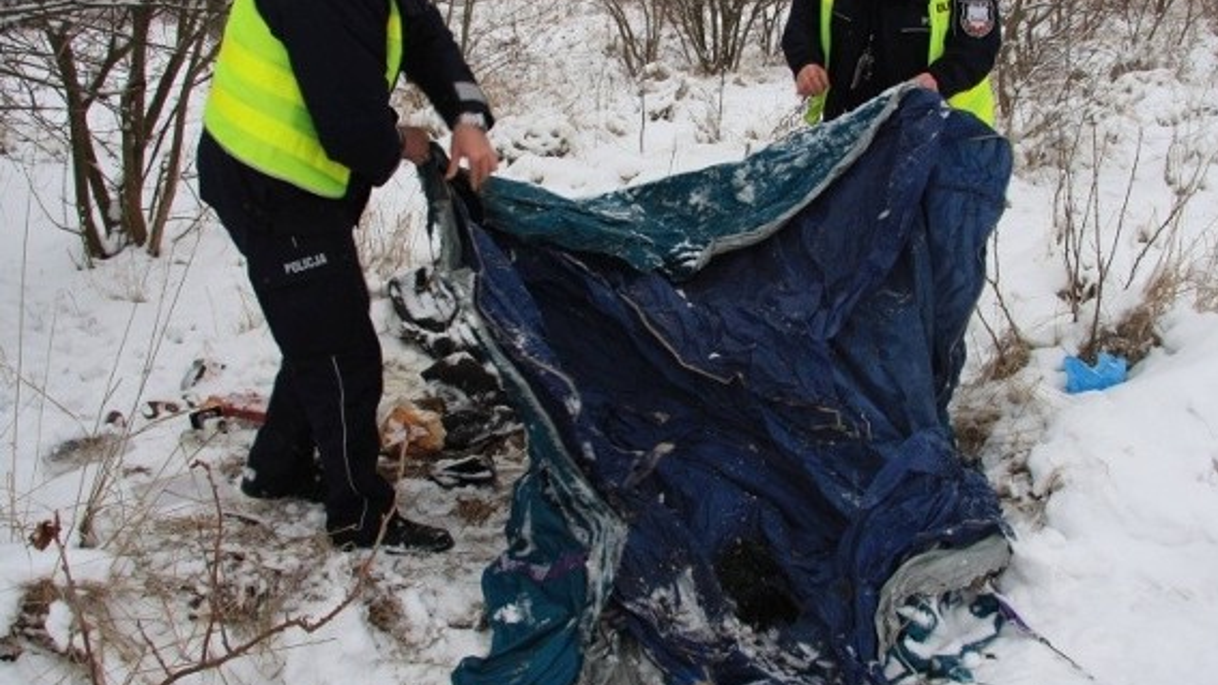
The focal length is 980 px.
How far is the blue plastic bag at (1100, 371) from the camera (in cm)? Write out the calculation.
Edges: (1064, 375), (1128, 369)
Actual span ≈ 21.0 cm
Apparent span = √((1128 - 1064)² + (375 - 369)²) = 64 px
Depth = focal length × actual span / apparent span = 980 × 21.0 / 64 = 321.6 cm
